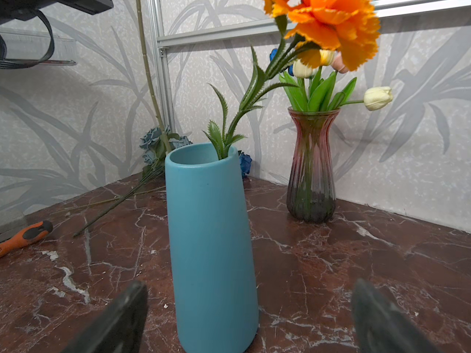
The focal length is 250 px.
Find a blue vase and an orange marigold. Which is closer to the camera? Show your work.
Blue vase: pixel (208, 216), depth ≈ 22.9 cm
Orange marigold: pixel (335, 17), depth ≈ 12.1 cm
Depths: 12.1 < 22.9
Answer: orange marigold
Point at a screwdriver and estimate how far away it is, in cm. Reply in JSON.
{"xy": [39, 230], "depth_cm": 49.0}
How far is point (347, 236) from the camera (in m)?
0.47
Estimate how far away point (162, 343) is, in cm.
29.9
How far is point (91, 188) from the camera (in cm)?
78.0
